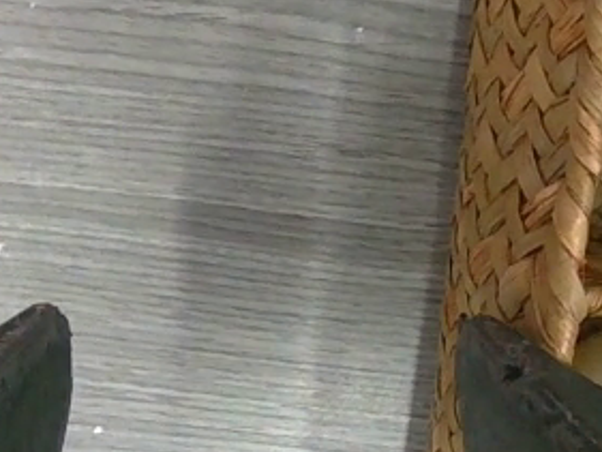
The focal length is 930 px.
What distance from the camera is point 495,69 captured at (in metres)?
0.164

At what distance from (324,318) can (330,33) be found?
6.0 cm

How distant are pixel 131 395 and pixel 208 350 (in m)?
0.020

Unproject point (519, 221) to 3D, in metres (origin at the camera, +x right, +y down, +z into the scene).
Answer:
(0.035, -0.001, 0.149)

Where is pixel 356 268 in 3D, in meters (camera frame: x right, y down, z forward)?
(0.012, 0.009, 0.198)

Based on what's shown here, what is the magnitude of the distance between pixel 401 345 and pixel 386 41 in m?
0.065

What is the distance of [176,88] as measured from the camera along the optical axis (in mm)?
189

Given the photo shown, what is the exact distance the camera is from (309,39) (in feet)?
0.618

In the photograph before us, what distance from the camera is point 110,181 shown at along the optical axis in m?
0.193

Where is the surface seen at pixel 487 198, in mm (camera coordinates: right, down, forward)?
(33, -5, 165)

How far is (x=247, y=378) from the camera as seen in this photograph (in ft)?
0.665

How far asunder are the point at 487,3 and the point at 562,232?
57 mm

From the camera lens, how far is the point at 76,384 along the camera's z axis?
0.662ft

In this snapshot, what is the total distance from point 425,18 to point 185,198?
0.062 metres

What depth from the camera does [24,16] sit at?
0.185 meters

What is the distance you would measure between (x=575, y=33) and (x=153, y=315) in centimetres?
10.7

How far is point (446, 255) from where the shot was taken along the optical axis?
0.197 meters

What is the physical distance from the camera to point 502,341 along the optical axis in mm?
127
